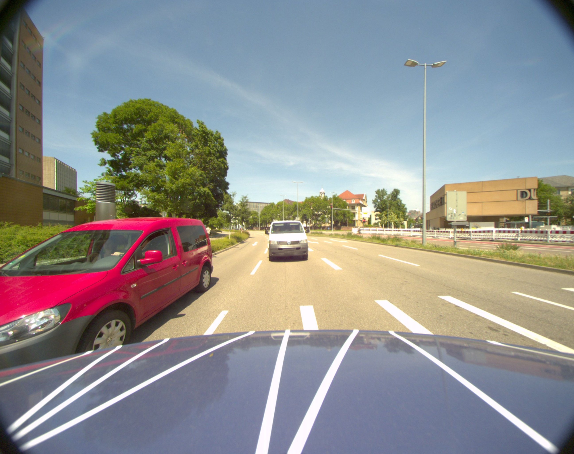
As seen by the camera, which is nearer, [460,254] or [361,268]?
[361,268]

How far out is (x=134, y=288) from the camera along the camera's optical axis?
2.76 metres

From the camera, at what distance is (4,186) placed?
13.8 meters

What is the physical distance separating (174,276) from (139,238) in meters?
0.91

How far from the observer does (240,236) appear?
81.4 feet

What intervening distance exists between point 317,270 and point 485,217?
1440 inches

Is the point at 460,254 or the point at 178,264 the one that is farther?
the point at 460,254

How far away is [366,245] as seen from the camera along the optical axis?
55.3 feet

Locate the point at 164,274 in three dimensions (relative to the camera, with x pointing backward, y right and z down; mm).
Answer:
(-3419, -2102, 764)

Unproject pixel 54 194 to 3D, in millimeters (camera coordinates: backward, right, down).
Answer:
(-18900, -21921, -3291)

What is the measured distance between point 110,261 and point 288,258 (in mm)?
8035

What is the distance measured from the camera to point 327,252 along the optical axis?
1299 cm

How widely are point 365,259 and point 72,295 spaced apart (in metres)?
9.82

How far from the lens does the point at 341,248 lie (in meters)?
14.8

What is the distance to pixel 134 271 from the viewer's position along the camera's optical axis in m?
2.89

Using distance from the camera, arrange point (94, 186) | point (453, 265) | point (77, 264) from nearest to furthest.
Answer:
point (77, 264) < point (453, 265) < point (94, 186)

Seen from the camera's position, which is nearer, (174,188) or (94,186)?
(174,188)

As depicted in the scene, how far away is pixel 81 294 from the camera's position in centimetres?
221

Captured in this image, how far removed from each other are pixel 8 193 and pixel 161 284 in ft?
68.5

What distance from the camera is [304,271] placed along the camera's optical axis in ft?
25.0

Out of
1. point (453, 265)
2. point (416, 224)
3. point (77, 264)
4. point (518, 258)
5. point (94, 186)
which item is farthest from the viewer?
point (416, 224)

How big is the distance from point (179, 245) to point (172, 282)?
2.83 ft

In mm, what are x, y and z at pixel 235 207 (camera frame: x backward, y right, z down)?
(-20755, -5457, -2194)
